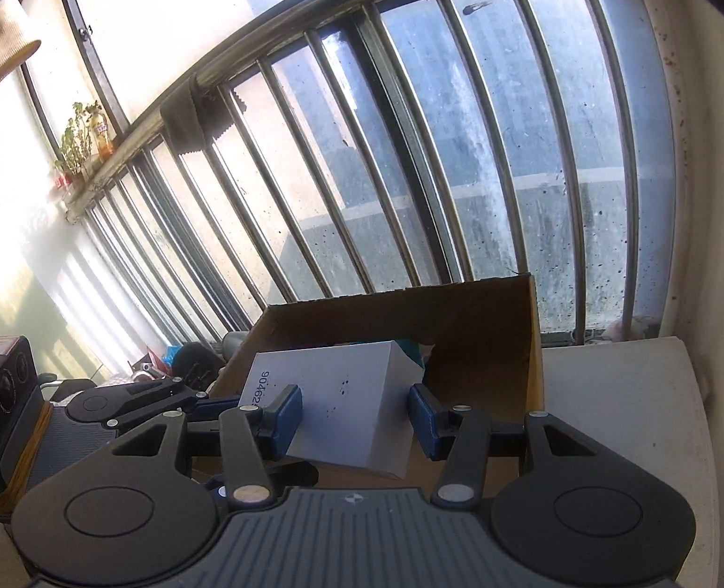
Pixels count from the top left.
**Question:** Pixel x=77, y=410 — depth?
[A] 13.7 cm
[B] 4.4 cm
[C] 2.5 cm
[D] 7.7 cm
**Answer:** [A] 13.7 cm

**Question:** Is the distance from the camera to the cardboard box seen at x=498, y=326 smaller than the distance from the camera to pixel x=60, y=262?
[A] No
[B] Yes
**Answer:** [B] Yes

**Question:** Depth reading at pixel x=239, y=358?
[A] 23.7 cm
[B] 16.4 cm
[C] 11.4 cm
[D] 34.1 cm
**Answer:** [D] 34.1 cm

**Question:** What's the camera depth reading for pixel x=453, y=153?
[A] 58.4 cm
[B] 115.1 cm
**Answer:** [A] 58.4 cm

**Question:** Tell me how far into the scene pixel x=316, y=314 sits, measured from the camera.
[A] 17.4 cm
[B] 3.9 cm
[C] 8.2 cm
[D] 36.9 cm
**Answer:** [D] 36.9 cm

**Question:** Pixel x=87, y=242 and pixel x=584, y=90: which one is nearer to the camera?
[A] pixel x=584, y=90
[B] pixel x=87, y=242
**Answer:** [A] pixel x=584, y=90

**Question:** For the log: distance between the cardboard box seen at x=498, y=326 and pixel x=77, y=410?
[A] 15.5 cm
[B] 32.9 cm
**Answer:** [B] 32.9 cm

